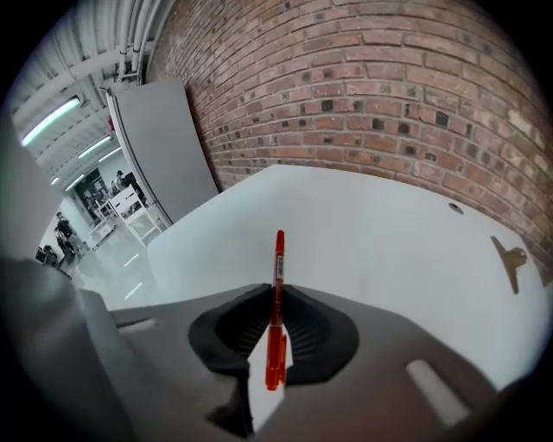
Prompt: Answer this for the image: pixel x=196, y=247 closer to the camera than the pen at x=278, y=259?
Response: no

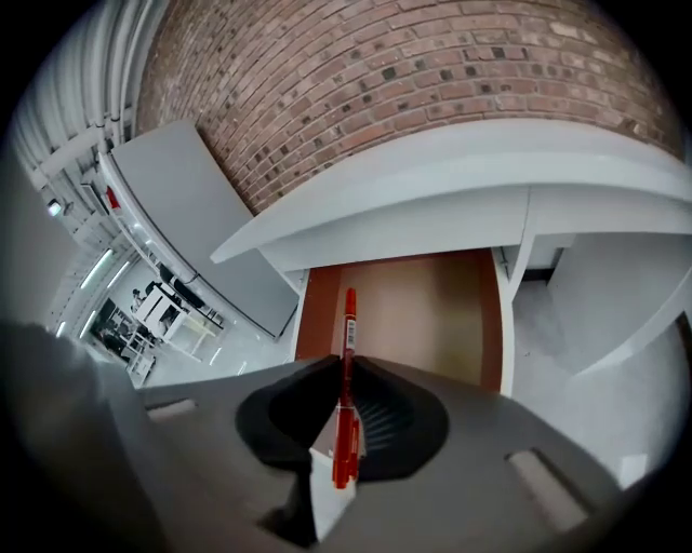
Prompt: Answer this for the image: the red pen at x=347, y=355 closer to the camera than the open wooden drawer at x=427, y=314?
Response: yes

